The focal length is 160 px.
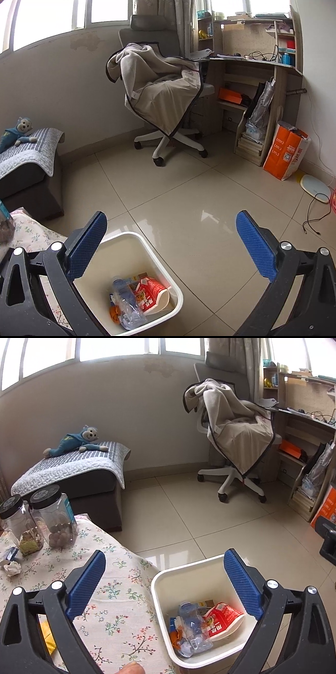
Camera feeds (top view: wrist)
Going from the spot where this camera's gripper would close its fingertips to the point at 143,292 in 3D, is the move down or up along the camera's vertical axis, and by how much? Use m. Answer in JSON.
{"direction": "down", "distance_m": 0.314}

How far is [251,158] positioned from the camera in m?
1.02

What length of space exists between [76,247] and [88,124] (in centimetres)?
127.6

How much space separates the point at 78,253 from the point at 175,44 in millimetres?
1419

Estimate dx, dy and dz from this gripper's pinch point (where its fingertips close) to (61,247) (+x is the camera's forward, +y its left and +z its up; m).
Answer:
(-0.067, 0.060, -0.004)

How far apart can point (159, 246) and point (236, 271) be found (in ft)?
1.04

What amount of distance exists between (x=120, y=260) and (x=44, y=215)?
1.900 ft

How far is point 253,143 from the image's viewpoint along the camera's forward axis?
97.5 cm

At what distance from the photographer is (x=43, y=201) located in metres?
0.58

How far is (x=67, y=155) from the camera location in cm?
112.1

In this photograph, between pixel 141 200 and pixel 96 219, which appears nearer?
pixel 96 219

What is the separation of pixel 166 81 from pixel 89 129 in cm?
75.3

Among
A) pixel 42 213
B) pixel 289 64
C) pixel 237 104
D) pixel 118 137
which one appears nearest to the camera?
pixel 42 213

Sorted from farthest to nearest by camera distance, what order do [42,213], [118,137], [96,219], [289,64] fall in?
[118,137] > [289,64] > [42,213] > [96,219]

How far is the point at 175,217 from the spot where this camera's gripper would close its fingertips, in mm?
600

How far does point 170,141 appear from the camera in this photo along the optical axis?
4.367ft

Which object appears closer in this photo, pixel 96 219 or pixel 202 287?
pixel 96 219

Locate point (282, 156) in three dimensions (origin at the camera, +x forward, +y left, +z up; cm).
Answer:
(78.8, -68.9, 7.3)

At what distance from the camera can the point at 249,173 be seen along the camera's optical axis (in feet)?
3.04

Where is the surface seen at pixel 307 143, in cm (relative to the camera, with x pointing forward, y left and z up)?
(67.3, -83.1, 14.9)

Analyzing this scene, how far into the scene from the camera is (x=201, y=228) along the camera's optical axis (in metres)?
0.64

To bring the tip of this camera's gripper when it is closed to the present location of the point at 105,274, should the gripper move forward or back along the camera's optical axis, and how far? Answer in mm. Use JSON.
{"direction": "forward", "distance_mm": 226}

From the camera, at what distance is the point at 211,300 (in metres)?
0.38

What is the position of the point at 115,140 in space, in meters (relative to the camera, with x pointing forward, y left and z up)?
(1.319, 0.456, 0.240)

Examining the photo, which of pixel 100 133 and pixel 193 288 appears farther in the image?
pixel 100 133

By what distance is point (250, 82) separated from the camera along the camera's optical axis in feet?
3.35

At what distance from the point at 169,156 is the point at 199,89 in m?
0.52
